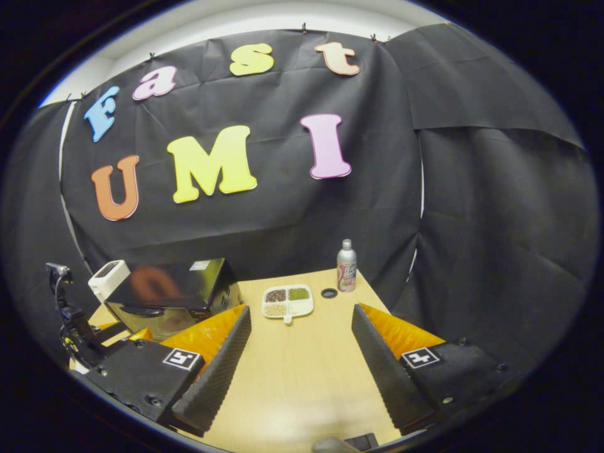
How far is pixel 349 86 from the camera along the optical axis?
62.6 cm

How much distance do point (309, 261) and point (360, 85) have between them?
2.956 ft

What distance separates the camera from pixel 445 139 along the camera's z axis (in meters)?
0.546

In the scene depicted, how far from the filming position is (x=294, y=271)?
2.709 ft

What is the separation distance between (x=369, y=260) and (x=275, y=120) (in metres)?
0.774

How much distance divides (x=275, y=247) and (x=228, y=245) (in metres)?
0.190

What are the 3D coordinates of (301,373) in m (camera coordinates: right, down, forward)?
(0.000, 0.365, 0.326)

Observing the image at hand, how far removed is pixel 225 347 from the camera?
85 millimetres

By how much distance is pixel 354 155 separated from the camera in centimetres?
72.2

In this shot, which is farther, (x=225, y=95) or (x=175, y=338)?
(x=225, y=95)

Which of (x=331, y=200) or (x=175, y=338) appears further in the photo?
(x=331, y=200)

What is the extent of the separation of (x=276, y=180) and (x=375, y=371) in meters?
0.713

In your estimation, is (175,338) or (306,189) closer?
(175,338)

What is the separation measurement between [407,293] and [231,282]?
2.926 feet

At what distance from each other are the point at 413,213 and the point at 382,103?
580mm

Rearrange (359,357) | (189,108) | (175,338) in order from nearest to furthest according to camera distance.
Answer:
(175,338)
(359,357)
(189,108)

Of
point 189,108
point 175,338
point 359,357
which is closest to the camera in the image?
point 175,338

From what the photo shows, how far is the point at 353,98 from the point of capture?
640 millimetres

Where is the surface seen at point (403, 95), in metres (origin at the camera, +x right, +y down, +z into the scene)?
(0.471, -0.692, 0.639)

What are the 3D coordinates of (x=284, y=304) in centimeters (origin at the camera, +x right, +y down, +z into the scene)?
(-5.1, 26.4, 55.5)

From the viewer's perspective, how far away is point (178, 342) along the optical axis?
0.079m

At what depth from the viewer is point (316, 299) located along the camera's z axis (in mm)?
587

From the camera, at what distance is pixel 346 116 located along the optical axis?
66.5 centimetres
